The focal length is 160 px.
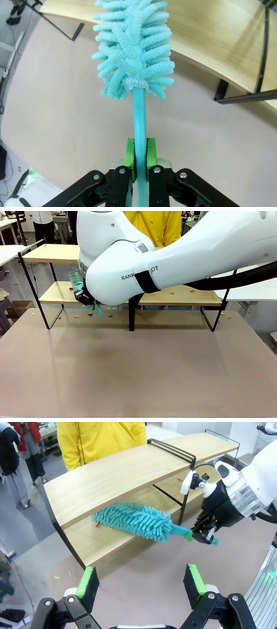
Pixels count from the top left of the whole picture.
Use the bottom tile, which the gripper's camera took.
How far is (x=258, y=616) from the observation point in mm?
524

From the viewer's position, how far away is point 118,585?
54.6 cm

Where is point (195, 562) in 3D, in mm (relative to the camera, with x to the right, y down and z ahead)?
(228, 142, 596)

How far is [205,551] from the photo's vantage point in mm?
625

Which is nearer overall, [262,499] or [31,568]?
[262,499]

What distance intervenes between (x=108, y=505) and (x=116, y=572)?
13.12 inches

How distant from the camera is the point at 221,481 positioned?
280 millimetres

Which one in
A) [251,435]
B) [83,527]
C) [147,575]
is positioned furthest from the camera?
[251,435]

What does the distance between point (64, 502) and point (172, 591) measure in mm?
456

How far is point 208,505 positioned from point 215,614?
0.830ft

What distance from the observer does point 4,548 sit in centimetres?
161.0

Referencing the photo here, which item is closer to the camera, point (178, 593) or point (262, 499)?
point (262, 499)

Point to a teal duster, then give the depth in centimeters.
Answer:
(134, 520), 43.2 centimeters

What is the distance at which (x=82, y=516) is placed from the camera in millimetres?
305

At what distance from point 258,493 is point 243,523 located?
24.20 inches

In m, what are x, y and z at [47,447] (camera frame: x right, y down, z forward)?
(-2.675, -2.365, 3.643)

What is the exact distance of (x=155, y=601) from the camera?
0.507 metres

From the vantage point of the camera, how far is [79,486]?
0.357 m
